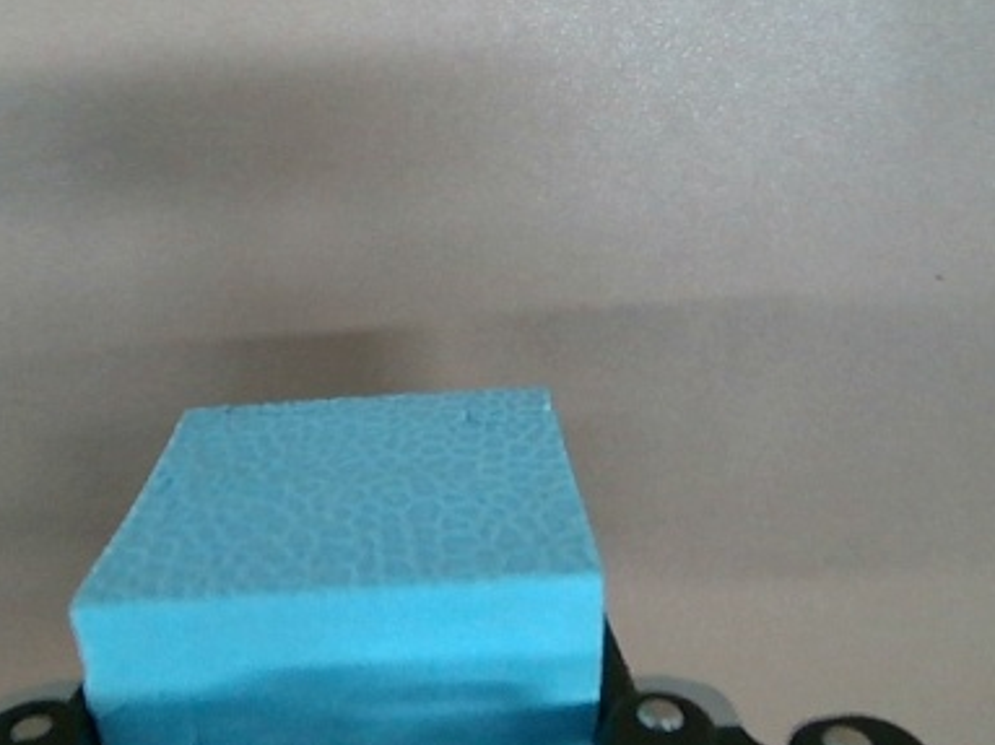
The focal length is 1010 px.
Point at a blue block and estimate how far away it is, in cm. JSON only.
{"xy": [339, 613], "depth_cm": 10.8}
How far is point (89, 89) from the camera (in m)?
0.225
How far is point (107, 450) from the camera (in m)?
0.238
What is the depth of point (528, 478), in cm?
13.3
